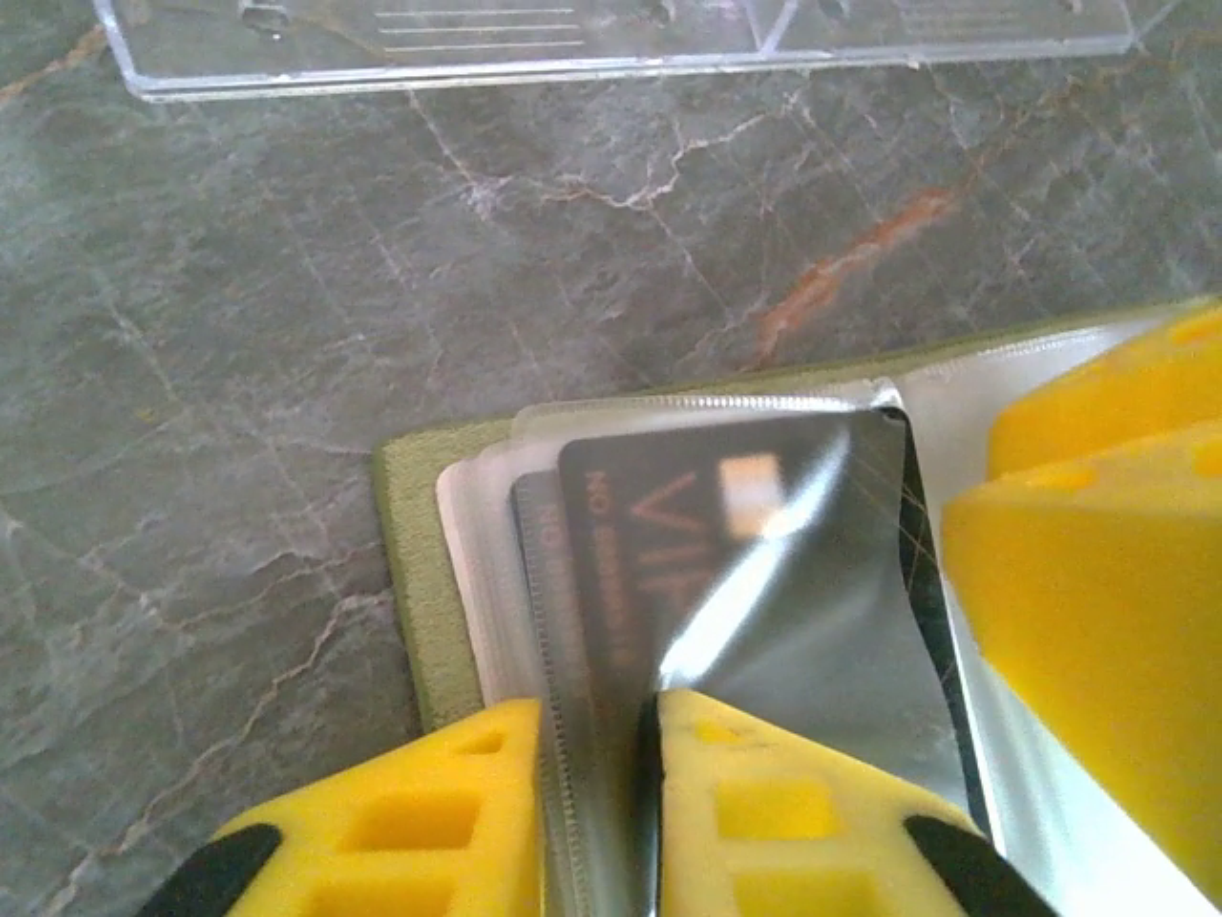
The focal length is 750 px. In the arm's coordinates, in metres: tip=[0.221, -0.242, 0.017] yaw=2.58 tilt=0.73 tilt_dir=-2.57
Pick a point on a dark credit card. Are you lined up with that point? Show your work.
Dark credit card: pixel (631, 554)
Going straight down, the gripper lands at: (602, 734)
Offset right in the picture ≈ 0.004 m
Offset up in the picture ≈ 0.023 m
Picture right, in the arm's axes = (cos(yaw), sin(yaw)) = (cos(2.58), sin(2.58)) = (-0.846, 0.533)
Picture up, in the arm's axes = (-sin(yaw), cos(yaw)) = (-0.533, -0.846)
Move = offset right × picture right + offset up × picture up = 0.004 × (-0.846, 0.533) + 0.023 × (-0.533, -0.846) = (-0.016, -0.017) m
New position = tip + move = (0.221, -0.242) + (-0.016, -0.017) = (0.205, -0.259) m
Distance to move = √((-0.016)² + (-0.017)²) = 0.023 m
Lined up (within 0.02 m)? 0.023 ≥ 0.02, so no
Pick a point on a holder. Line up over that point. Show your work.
Holder: pixel (575, 39)
Going straight down, the gripper lands at: (602, 734)
Offset right in the picture ≈ -0.002 m
Offset up in the picture ≈ 0.106 m
Picture right, in the arm's axes = (cos(yaw), sin(yaw)) = (cos(2.58), sin(2.58)) = (-0.846, 0.533)
Picture up, in the arm's axes = (-sin(yaw), cos(yaw)) = (-0.533, -0.846)
Move = offset right × picture right + offset up × picture up = -0.002 × (-0.846, 0.533) + 0.106 × (-0.533, -0.846) = (-0.055, -0.091) m
New position = tip + move = (0.221, -0.242) + (-0.055, -0.091) = (0.166, -0.333) m
Distance to move = √((-0.055)² + (-0.091)²) = 0.106 m
Lined up already (within 0.02 m)? 0.106 ≥ 0.02, so no
